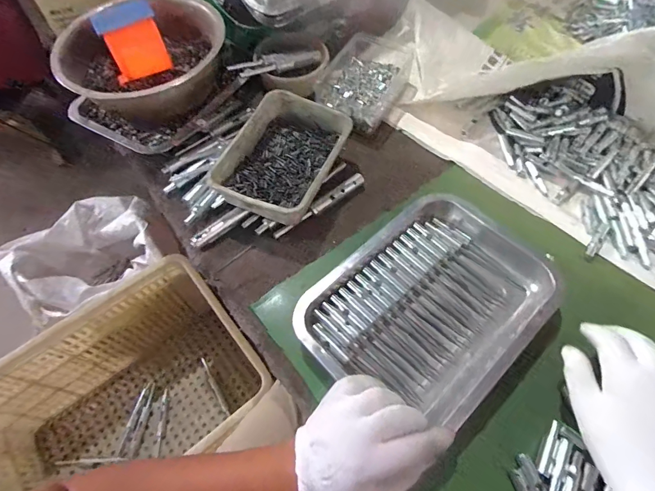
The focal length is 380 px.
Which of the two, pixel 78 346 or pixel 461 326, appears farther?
pixel 78 346

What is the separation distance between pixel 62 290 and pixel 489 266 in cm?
82.7

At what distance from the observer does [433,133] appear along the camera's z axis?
56.4cm

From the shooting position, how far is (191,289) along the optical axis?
927mm

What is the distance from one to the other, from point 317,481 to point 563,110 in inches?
22.31

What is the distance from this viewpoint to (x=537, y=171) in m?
0.52

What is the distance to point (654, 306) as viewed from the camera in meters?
0.44

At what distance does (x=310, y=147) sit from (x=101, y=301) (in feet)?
1.80

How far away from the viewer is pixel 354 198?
20.08 inches

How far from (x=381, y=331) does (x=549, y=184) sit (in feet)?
1.03

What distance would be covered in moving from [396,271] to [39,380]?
818mm

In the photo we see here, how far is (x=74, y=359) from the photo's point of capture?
2.709 feet

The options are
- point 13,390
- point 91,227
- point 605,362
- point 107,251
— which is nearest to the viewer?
point 605,362

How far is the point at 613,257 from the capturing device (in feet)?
1.48

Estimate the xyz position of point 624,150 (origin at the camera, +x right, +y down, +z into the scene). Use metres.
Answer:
(0.403, -0.129, 0.514)

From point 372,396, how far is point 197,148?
413 millimetres

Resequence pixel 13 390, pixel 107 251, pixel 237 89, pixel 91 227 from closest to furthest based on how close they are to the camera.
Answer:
pixel 237 89, pixel 13 390, pixel 91 227, pixel 107 251

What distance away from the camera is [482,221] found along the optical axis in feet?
1.50

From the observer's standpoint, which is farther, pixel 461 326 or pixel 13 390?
pixel 13 390

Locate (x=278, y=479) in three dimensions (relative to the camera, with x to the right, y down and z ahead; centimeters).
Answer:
(-4.6, 22.3, 36.2)

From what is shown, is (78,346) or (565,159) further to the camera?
(78,346)

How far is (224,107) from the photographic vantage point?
0.57 metres

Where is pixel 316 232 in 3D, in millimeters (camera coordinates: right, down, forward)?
(-14, -16, 480)
